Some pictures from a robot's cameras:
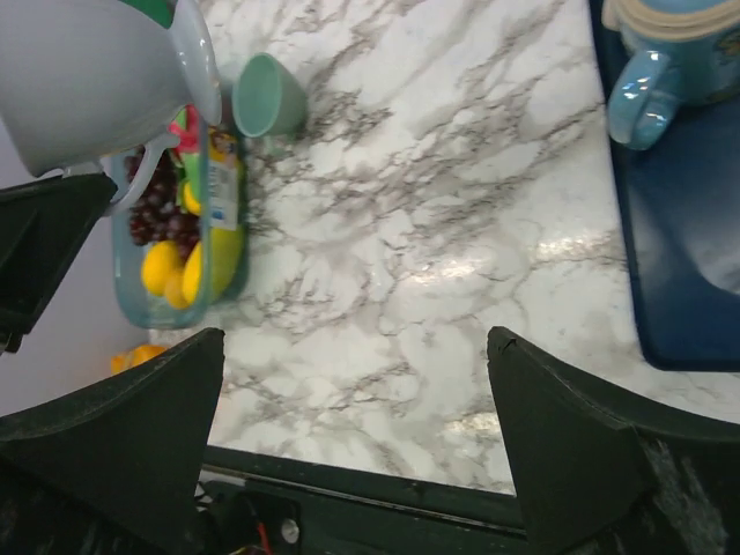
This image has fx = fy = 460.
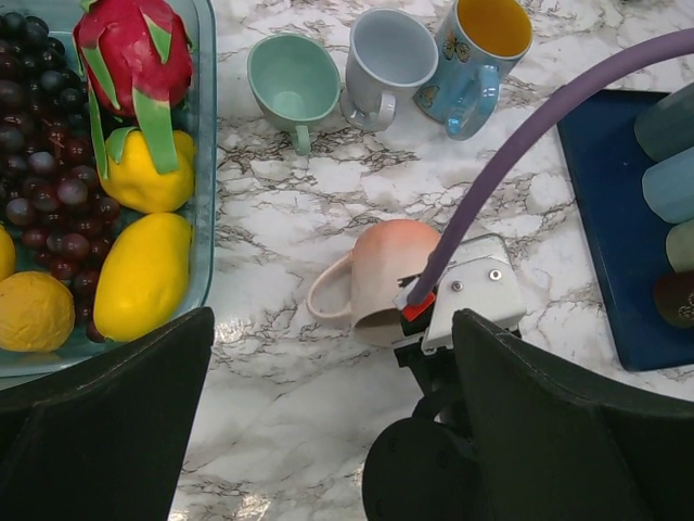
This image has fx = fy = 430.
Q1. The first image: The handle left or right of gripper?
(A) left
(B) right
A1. (B) right

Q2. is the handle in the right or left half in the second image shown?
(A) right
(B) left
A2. (A) right

